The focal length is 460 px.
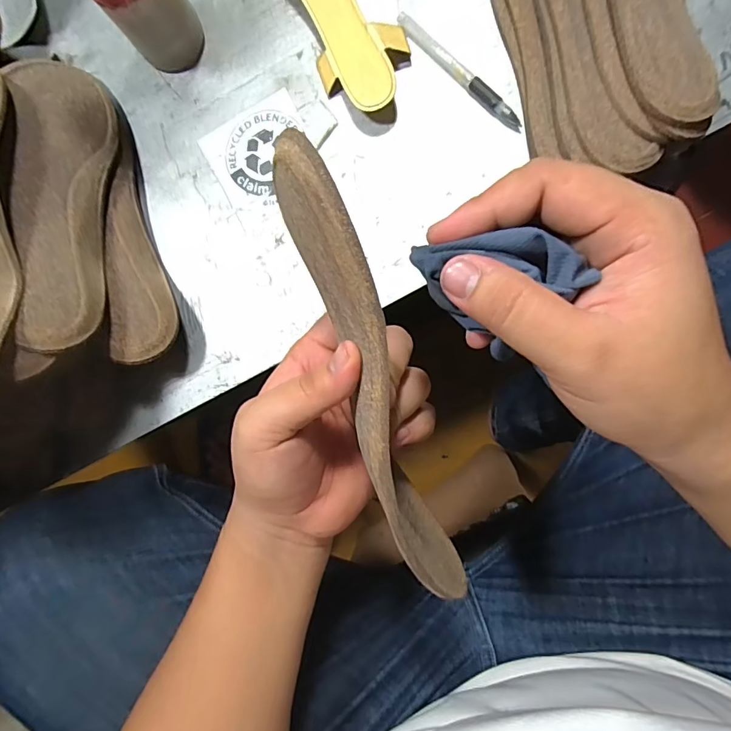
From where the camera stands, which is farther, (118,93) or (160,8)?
(118,93)

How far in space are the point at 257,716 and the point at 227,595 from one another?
0.068 meters

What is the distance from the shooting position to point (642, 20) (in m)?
0.307

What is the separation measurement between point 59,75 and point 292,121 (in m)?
0.195

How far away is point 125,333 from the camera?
346 millimetres

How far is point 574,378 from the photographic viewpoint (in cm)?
17.5

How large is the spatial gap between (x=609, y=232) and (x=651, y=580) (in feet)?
0.879

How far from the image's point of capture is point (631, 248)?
0.175m

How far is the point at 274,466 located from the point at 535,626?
0.262 meters

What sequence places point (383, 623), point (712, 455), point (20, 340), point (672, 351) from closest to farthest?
point (672, 351)
point (712, 455)
point (20, 340)
point (383, 623)

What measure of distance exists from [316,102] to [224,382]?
0.807ft

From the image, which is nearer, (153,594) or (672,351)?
(672,351)

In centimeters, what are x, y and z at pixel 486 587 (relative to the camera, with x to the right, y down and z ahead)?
(10.4, 19.0, 39.3)

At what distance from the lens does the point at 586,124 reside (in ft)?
1.034

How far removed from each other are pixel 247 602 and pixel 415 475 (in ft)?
1.791

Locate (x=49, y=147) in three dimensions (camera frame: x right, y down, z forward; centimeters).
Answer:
(-23.8, -16.4, 34.5)

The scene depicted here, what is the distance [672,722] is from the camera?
18.7 cm

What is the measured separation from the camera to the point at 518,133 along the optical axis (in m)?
0.358

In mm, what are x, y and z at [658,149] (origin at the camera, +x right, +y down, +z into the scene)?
(200, -148, 313)

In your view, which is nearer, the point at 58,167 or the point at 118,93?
the point at 58,167

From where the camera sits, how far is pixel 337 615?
386 mm

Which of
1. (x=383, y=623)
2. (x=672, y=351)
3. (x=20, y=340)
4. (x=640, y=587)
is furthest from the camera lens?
(x=383, y=623)

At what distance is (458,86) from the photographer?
1.205 feet
